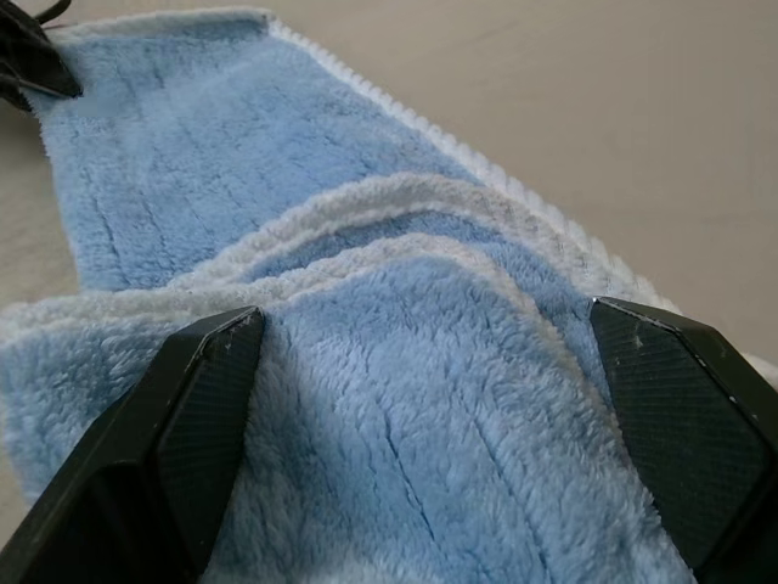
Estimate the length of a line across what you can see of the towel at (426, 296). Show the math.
Actual size ≈ 12.3 cm
Endpoints: (77, 296), (659, 296)
Apparent size = 659 - 77 = 582 px
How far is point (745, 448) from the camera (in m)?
0.06
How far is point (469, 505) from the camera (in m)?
0.07
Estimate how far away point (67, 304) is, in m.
0.08
